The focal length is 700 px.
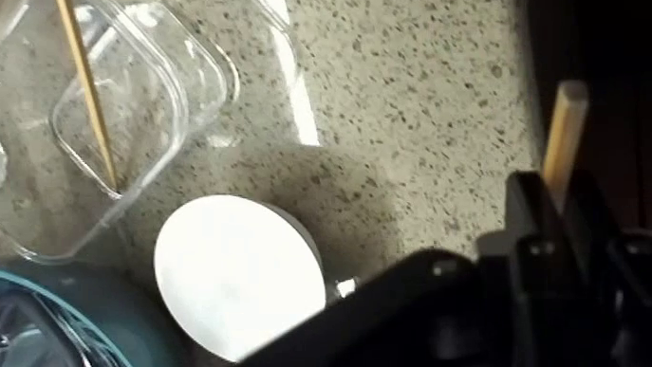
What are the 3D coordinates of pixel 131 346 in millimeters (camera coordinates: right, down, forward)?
(-129, 110, 503)

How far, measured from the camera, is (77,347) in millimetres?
505

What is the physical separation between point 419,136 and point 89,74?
0.22 metres

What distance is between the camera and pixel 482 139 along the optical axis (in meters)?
0.44

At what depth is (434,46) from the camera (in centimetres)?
43.6

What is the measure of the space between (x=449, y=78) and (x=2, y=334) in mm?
368

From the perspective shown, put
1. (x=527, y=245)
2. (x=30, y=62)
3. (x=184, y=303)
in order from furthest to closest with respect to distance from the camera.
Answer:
(x=30, y=62) > (x=184, y=303) > (x=527, y=245)

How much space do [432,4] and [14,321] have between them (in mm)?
370

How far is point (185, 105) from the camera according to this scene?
1.706ft

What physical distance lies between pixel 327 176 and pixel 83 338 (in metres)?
0.20

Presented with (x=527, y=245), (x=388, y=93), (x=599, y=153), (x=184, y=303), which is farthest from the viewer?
(x=599, y=153)

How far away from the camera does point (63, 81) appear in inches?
22.07

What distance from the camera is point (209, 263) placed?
50.7 cm

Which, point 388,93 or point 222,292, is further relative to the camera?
point 222,292

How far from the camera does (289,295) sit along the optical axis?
1.614 ft

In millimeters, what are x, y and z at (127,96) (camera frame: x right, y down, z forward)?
(-144, -65, 542)

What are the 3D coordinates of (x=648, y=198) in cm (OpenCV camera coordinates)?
(27.9, 1.4, 57.3)

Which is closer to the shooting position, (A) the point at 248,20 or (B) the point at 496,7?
(B) the point at 496,7

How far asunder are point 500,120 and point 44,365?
0.37 meters

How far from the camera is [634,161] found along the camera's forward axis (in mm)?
677

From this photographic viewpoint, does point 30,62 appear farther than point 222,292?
Yes

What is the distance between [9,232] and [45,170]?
0.232 ft

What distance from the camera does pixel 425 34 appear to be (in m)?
0.44
